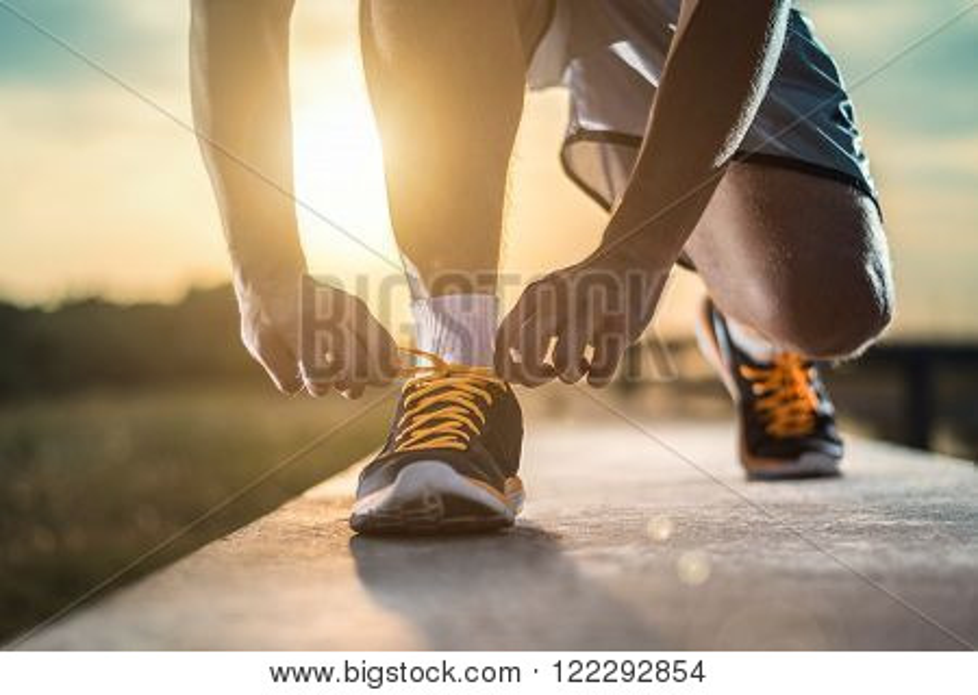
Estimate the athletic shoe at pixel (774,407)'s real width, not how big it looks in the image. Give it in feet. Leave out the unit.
0.3

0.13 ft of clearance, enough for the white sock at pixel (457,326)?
nope

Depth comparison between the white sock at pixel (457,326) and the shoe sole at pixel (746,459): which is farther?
shoe sole

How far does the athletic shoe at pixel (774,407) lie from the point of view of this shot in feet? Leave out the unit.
6.2

